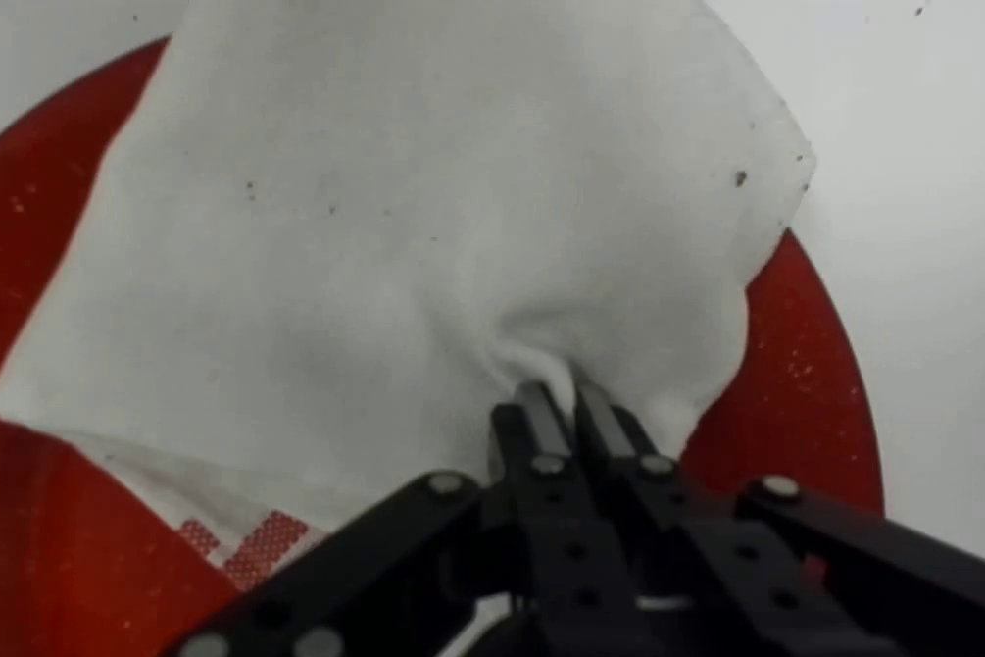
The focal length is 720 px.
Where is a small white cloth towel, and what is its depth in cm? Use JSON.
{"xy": [447, 199], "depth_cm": 17.1}
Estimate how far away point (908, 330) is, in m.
0.23
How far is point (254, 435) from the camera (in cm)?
17.6
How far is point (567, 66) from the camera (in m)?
0.16
